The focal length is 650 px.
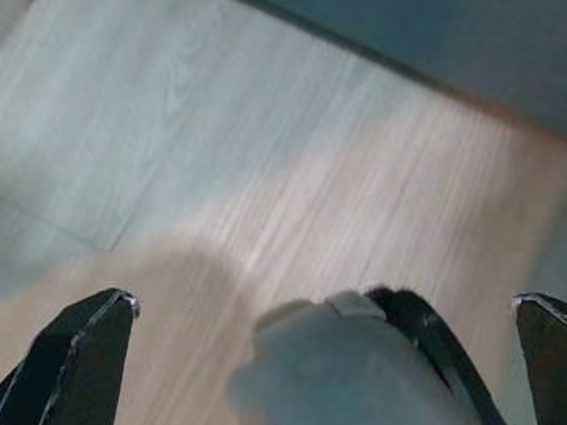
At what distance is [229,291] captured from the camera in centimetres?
55.3

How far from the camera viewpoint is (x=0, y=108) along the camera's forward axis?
1.941 feet

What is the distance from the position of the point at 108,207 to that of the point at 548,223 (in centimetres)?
38.5

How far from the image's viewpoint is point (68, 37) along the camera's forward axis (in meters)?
0.609

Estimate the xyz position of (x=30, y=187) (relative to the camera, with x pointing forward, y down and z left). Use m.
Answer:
(0.576, -0.023, 0.226)

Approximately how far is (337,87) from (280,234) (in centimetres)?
14.3

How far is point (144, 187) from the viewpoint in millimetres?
573

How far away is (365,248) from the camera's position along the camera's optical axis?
55.6 cm

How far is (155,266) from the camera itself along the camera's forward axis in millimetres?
557

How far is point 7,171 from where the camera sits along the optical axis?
0.579m

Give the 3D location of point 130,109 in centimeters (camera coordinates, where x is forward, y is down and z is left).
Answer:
(58.4, -9.3, 13.9)

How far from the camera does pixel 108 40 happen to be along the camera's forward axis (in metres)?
0.605

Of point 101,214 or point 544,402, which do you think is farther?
point 101,214

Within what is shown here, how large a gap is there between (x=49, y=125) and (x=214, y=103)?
0.152m

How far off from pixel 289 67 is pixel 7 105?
0.262m

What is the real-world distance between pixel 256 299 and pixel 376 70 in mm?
236

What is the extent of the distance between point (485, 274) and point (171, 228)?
0.275 meters

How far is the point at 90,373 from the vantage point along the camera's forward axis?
0.088 m

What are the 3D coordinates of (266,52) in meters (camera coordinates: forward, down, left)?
(0.597, -0.147, 0.016)

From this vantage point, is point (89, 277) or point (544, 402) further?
point (89, 277)

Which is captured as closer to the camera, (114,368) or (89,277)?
(114,368)
